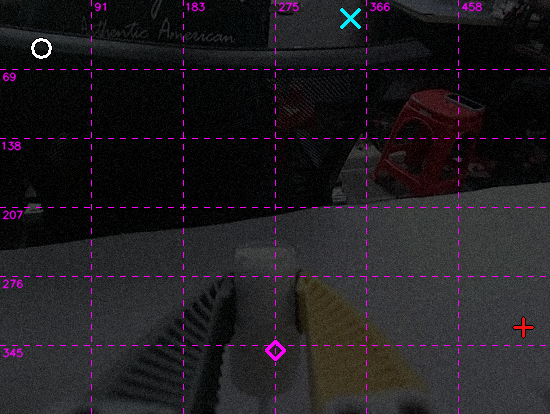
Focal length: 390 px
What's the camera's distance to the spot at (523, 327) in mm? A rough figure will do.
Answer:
363 millimetres.
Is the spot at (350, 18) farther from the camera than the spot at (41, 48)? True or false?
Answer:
True.
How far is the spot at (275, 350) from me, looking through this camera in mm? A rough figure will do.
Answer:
128 millimetres.
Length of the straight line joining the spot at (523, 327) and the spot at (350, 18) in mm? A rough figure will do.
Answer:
1780 millimetres.
